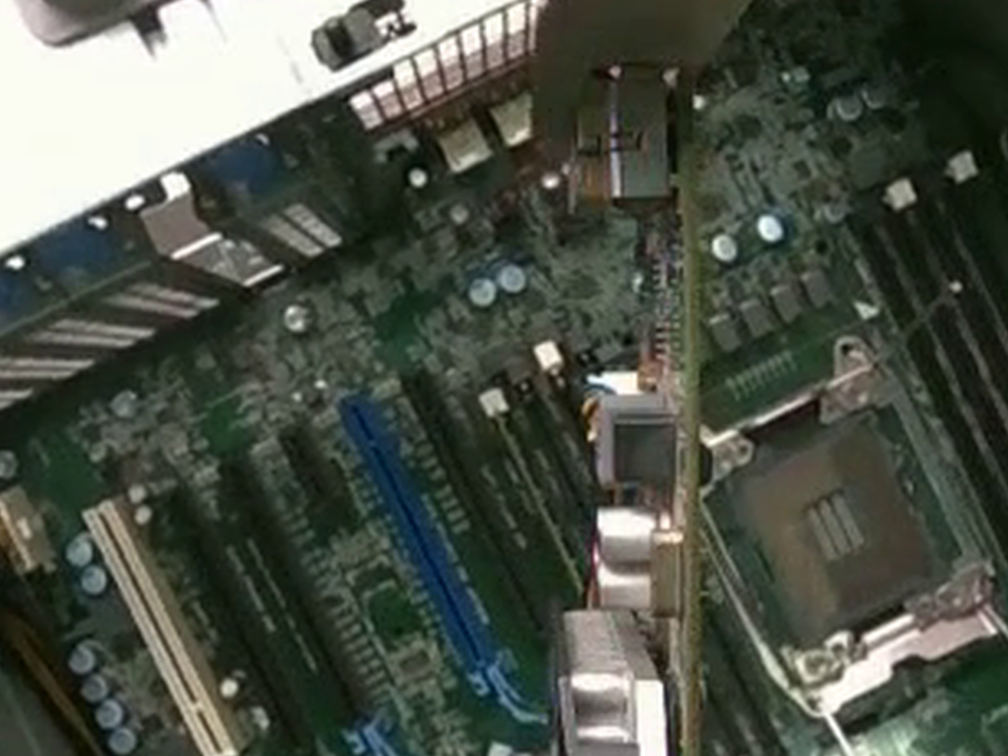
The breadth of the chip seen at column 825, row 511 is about 4.8 centimeters.
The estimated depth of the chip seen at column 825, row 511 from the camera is 39.9 centimeters.
